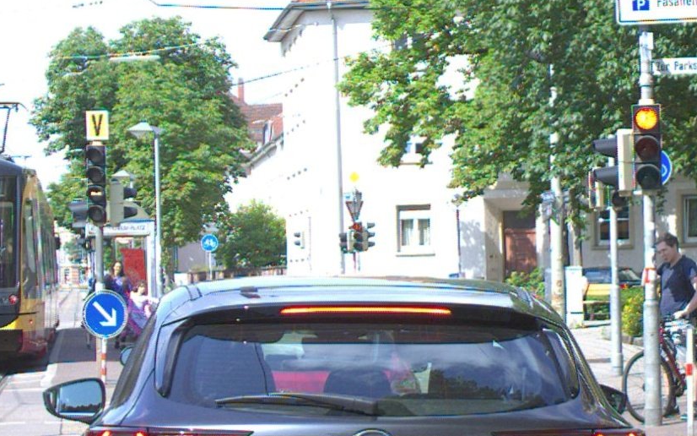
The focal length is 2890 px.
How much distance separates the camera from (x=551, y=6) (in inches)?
1961

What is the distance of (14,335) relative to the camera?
4548 centimetres

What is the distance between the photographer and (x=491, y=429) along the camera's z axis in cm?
774

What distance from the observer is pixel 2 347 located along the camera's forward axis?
4434 centimetres

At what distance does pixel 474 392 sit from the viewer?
834cm

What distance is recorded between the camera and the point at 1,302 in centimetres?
4463

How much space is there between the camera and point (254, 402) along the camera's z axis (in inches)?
327
